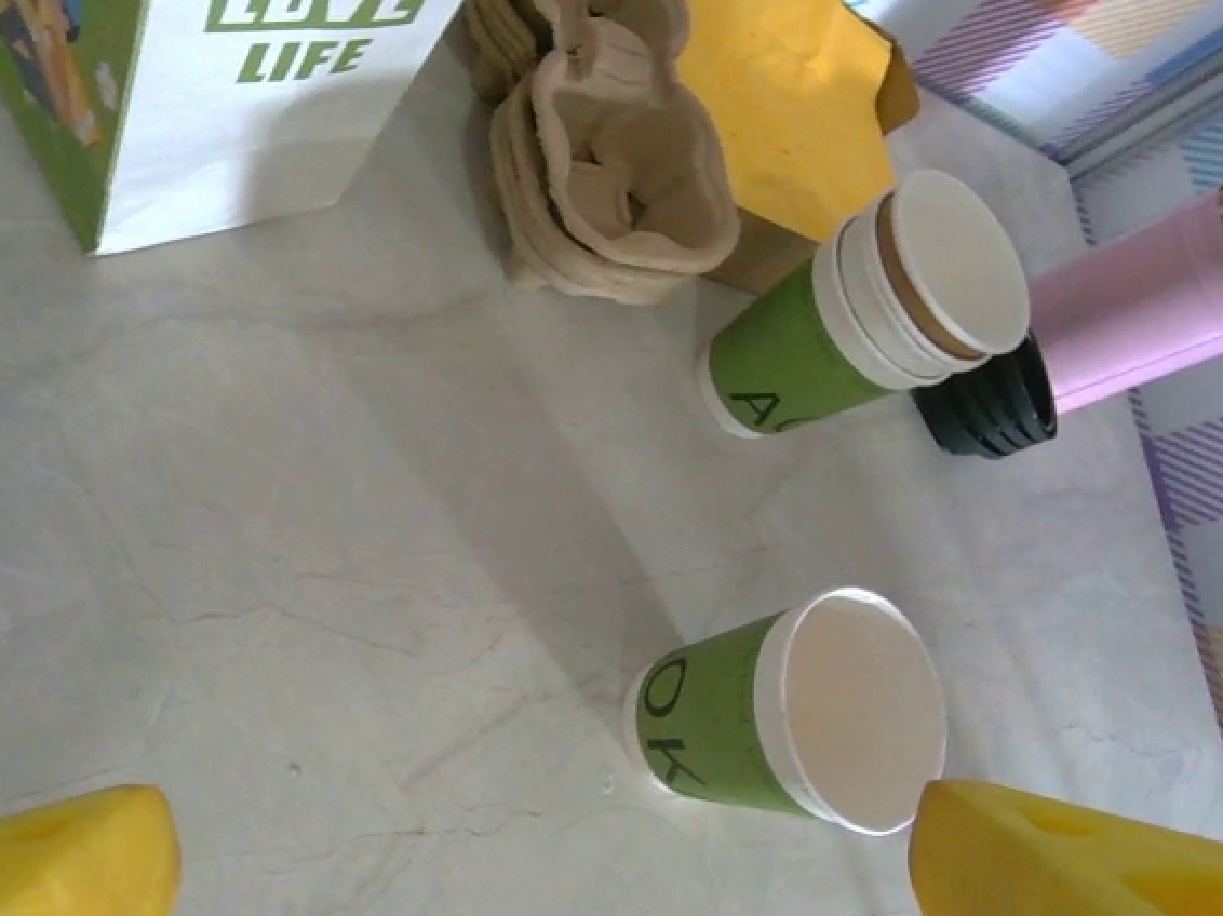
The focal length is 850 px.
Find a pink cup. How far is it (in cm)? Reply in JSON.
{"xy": [1135, 312], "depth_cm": 56.0}
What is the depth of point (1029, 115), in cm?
80.1
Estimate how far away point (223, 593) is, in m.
0.308
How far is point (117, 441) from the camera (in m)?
0.303
